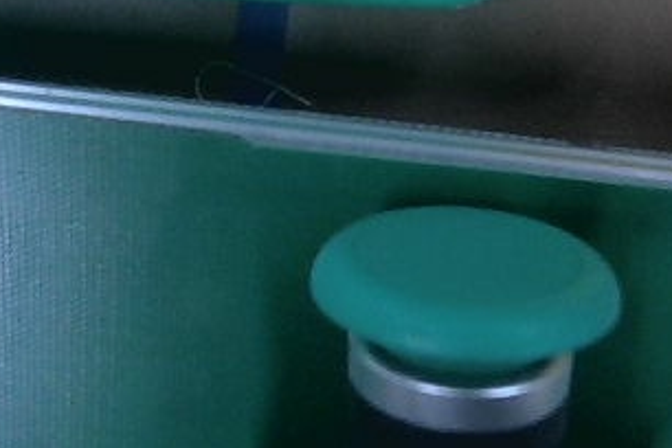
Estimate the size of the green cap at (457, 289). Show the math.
Real size ~ 4.0 cm
Opposite edges: (312, 289), (618, 289)
Size in the image = 618 - 312 = 306 px
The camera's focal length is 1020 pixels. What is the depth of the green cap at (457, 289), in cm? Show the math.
Depth = focal length * real size / size in the image = 1020 * 4.0 / 306 = 13.3 cm
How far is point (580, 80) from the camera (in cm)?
21.3
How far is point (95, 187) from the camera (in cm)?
14.7
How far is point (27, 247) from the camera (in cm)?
14.9
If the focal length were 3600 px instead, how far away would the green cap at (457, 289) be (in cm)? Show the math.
Depth = focal length * real size / size in the image = 3600 * 4.0 / 306 = 47.1 cm
